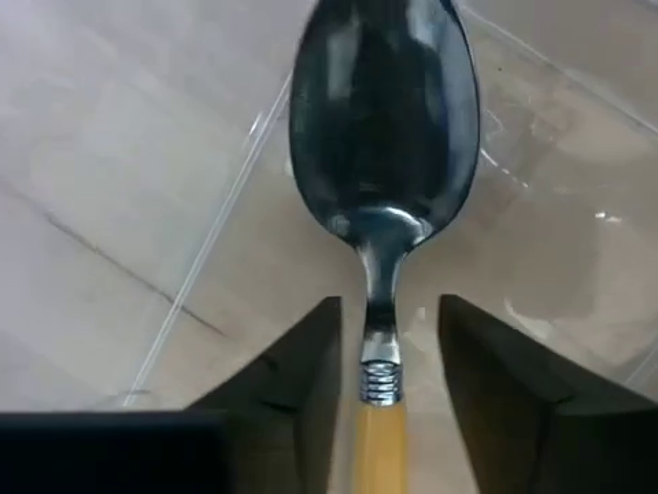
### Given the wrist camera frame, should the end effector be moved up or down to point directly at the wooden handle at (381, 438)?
down

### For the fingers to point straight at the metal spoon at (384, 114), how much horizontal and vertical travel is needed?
left by 5mm; up by 48mm

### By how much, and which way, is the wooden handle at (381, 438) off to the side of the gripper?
left by 5mm

